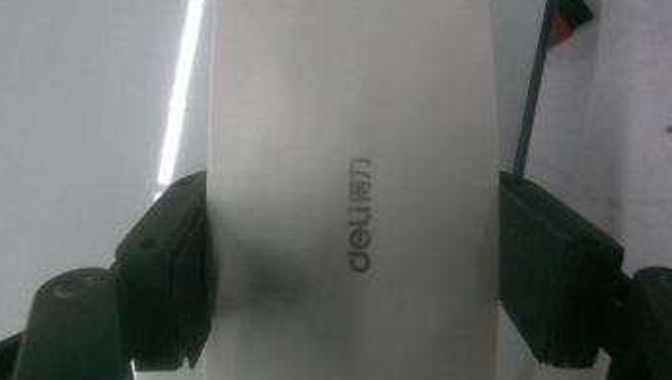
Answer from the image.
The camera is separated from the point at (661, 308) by 5.9 cm.
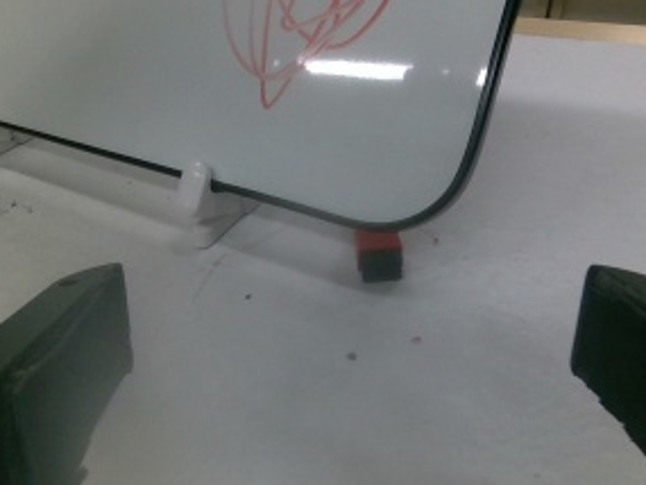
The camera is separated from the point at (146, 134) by 20.7 cm.
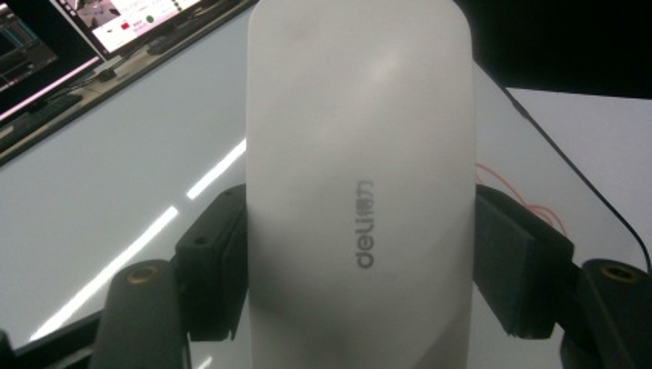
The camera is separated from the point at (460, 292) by 8.9 cm.
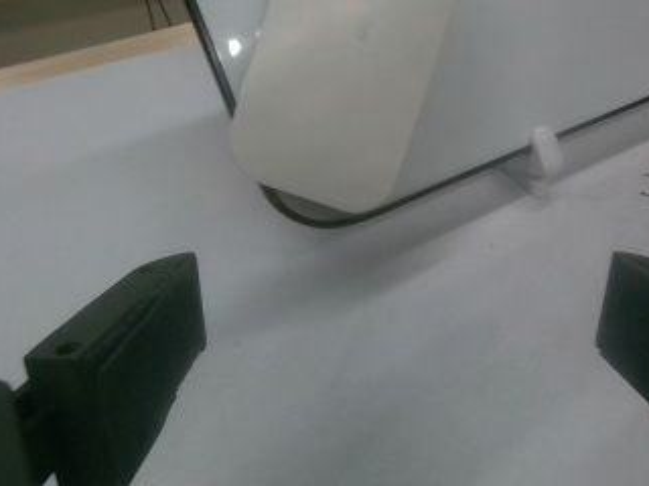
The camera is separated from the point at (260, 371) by 17.6 cm.
